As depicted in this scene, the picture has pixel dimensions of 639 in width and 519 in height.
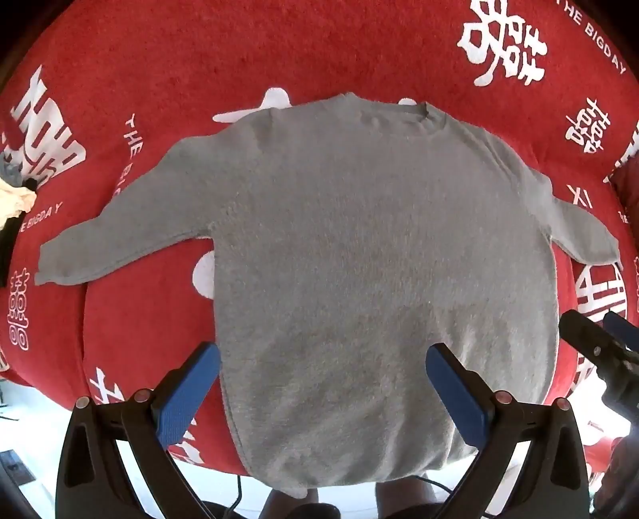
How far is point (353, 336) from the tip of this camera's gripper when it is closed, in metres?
0.09

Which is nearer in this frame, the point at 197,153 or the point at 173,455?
the point at 173,455

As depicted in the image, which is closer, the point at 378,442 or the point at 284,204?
the point at 378,442

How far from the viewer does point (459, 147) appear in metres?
0.28

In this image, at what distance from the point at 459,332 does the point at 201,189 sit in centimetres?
32.7

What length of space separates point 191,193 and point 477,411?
1.046 feet

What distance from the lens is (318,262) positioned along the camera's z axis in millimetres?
230

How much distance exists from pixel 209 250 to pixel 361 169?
0.636ft

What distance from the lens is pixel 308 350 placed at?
0.21m

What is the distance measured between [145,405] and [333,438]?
7.31 inches

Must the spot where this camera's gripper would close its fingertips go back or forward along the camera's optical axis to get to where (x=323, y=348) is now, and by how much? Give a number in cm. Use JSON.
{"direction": "forward", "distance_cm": 8.4}

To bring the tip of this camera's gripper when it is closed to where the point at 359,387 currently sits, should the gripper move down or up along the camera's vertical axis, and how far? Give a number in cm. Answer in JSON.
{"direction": "down", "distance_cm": 6.9}

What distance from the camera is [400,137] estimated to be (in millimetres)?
281

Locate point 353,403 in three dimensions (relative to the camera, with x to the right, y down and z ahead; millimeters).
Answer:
(29, 118, 198)

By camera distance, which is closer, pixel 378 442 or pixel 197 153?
pixel 378 442

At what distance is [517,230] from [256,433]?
398 millimetres

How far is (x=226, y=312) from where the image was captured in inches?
8.75

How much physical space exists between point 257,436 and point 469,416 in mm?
207

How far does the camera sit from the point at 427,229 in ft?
0.81

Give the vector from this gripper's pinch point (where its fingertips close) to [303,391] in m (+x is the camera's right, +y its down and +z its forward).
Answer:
(-0.016, 0.072, 0.072)

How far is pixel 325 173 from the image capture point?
26.2cm

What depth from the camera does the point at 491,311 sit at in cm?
22.5

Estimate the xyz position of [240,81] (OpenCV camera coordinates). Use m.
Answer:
(-0.100, -0.237, 0.225)

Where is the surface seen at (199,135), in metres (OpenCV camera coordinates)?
(-0.181, -0.204, 0.294)

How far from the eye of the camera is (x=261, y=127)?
0.28m
